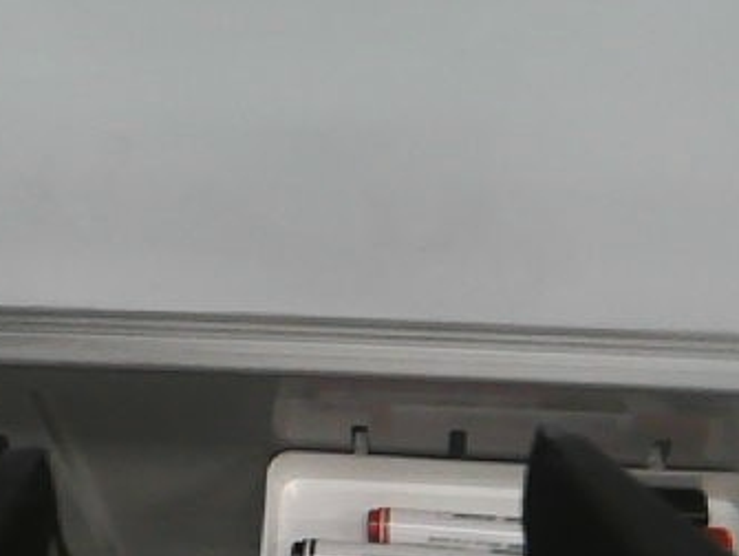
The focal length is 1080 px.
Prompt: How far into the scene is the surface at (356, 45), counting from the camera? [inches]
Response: Roughly 11.8 inches

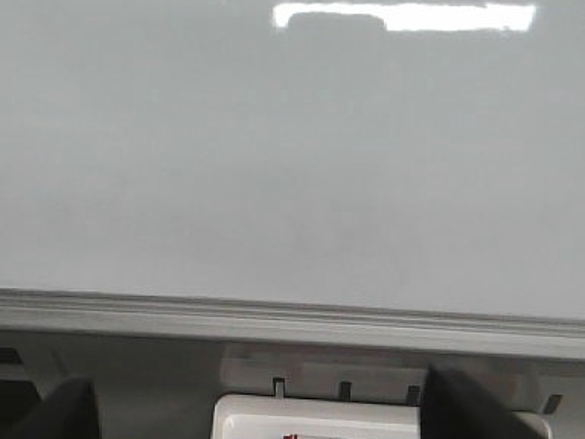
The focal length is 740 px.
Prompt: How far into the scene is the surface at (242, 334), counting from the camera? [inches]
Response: Roughly 13.1 inches

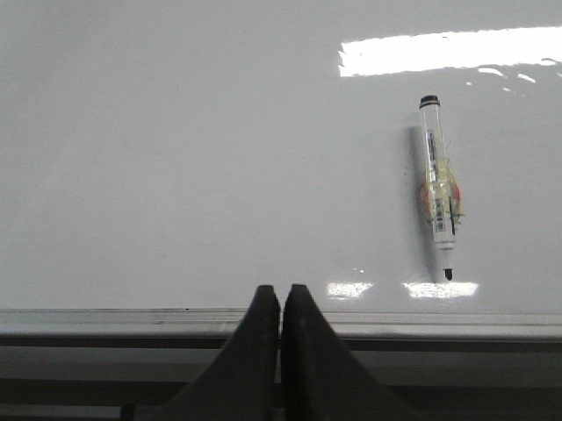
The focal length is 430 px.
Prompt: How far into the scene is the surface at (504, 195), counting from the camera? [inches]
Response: Roughly 13.2 inches

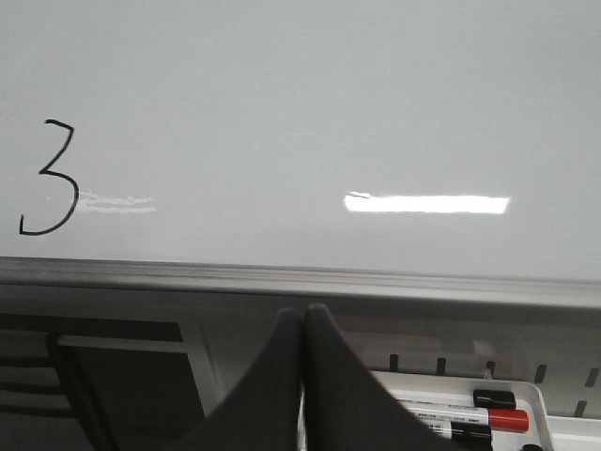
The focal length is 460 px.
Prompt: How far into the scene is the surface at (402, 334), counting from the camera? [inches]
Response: Roughly 14.9 inches

